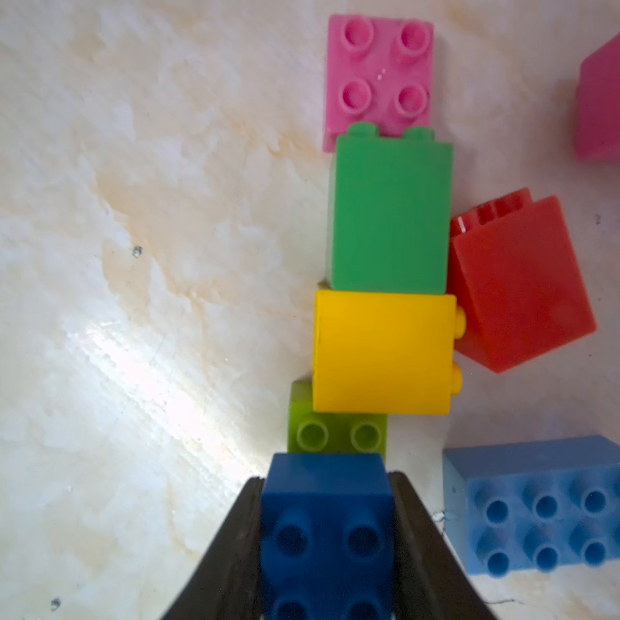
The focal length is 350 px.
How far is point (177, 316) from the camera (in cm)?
12.3
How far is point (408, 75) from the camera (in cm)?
10.3
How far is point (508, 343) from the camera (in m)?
0.098
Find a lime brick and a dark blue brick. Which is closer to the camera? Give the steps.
Lime brick: at (336, 433), depth ~ 10.5 cm
Dark blue brick: at (328, 526), depth ~ 7.9 cm
Compare the depths: 7.9 < 10.5
Answer: dark blue brick
